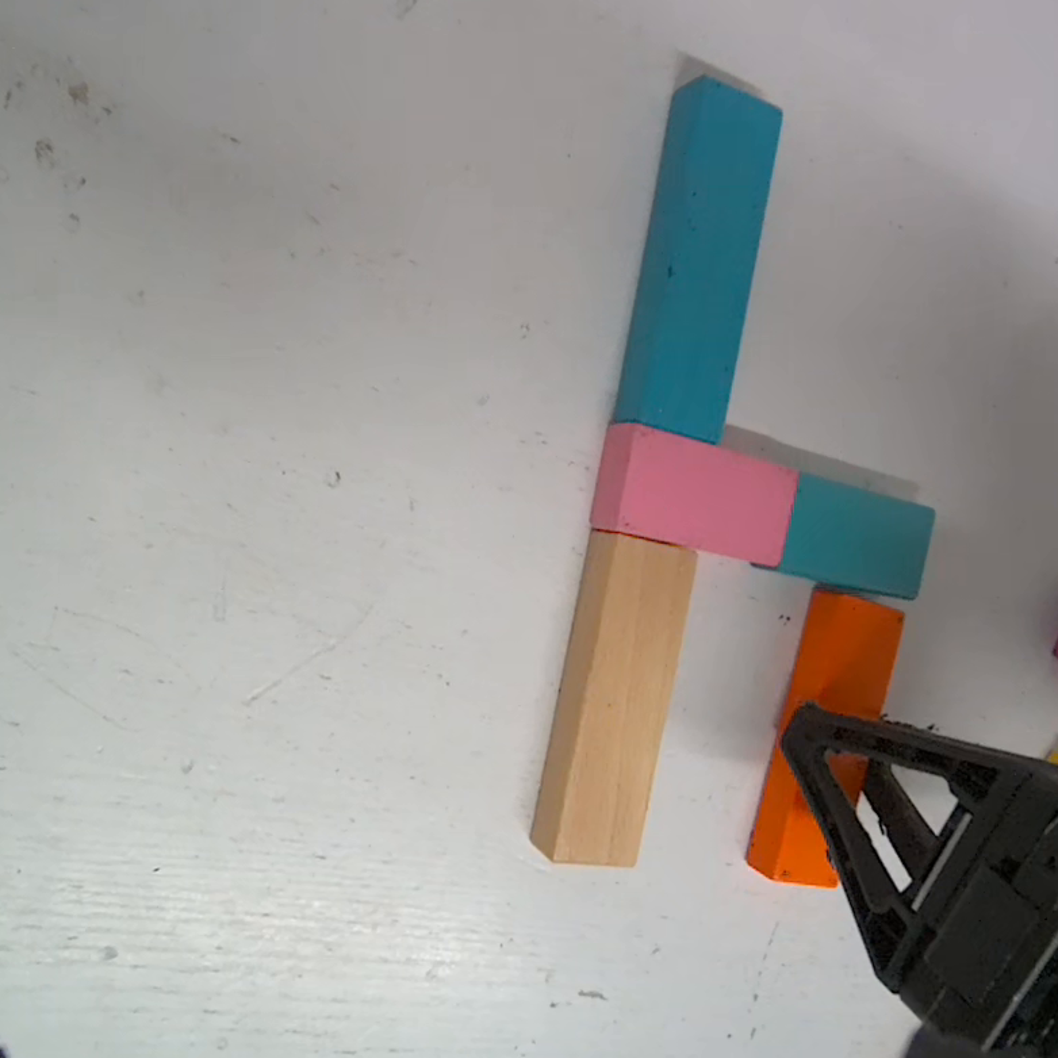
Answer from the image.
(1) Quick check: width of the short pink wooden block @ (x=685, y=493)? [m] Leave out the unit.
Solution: 0.028
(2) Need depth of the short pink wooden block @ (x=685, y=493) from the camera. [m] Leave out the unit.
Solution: 0.259
